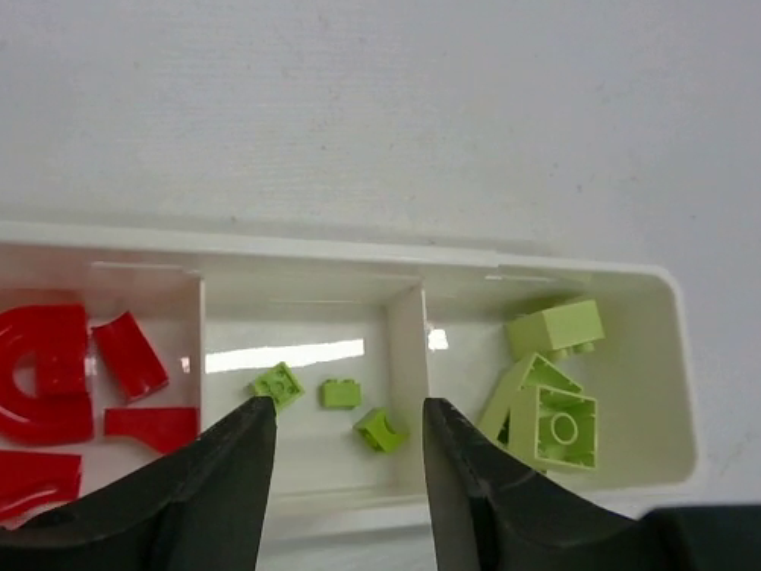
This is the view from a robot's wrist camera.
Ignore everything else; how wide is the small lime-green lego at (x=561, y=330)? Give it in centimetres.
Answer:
2.3 centimetres
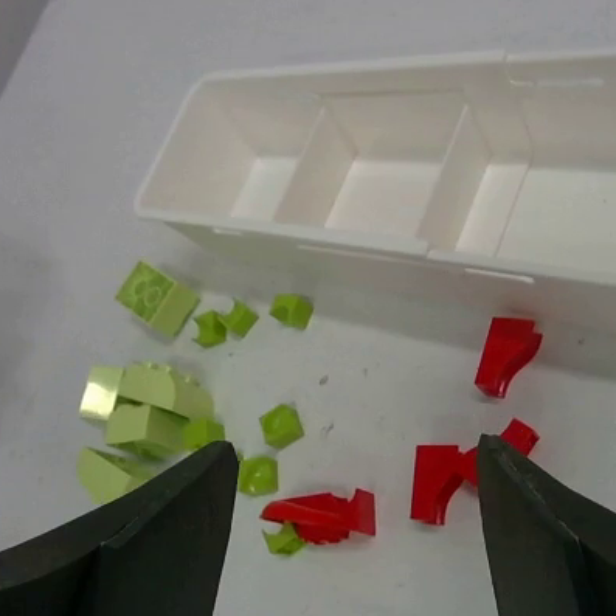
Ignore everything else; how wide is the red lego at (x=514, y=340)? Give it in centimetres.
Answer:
2.0 centimetres
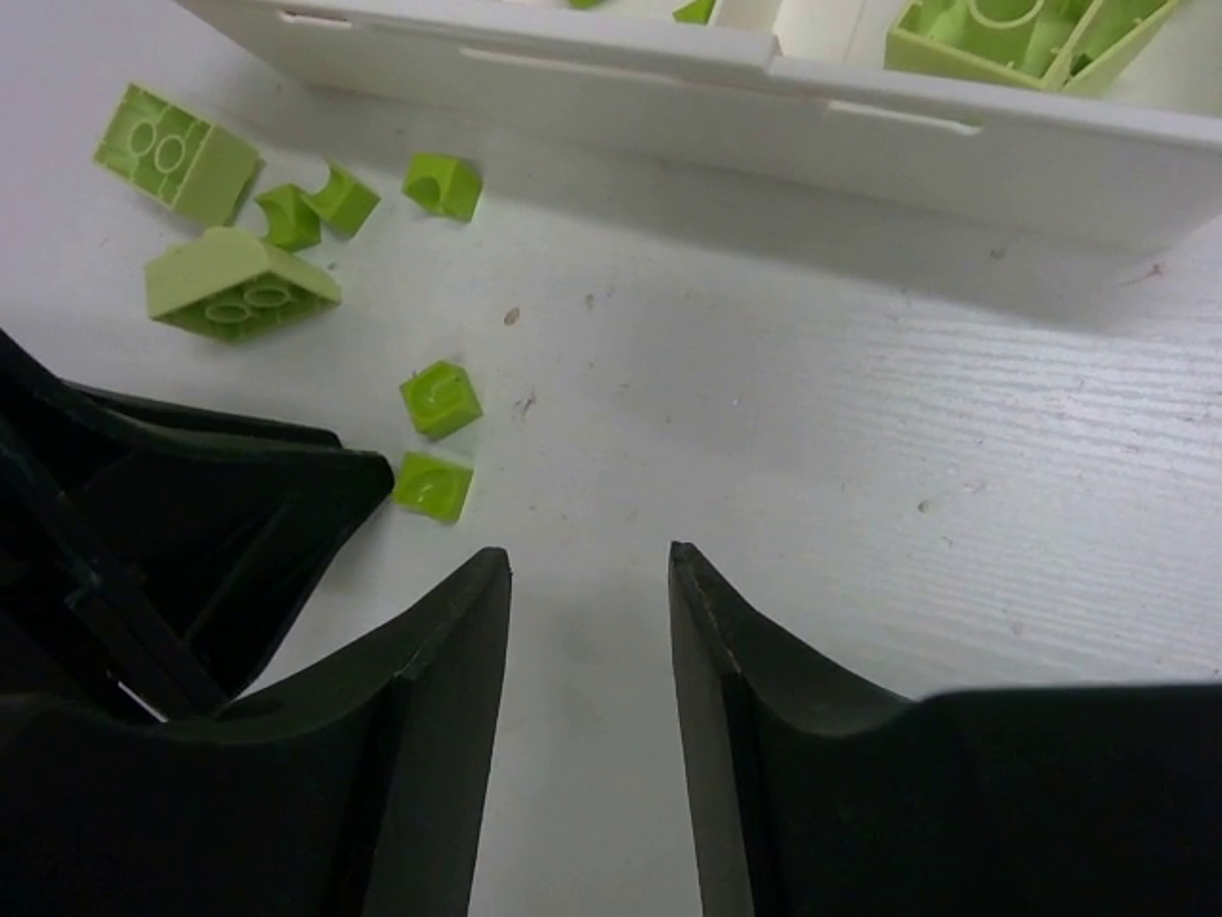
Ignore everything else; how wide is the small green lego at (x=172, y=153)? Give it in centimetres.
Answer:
3.0 centimetres
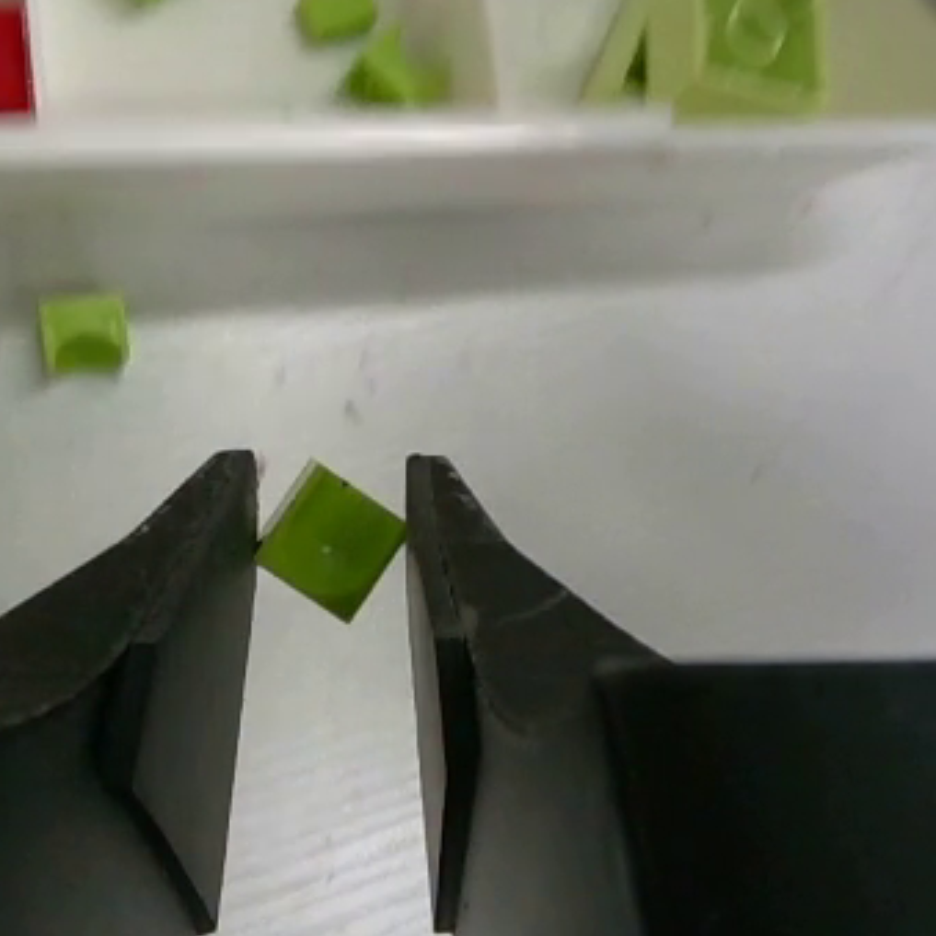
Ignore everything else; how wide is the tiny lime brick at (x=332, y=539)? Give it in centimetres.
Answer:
1.7 centimetres
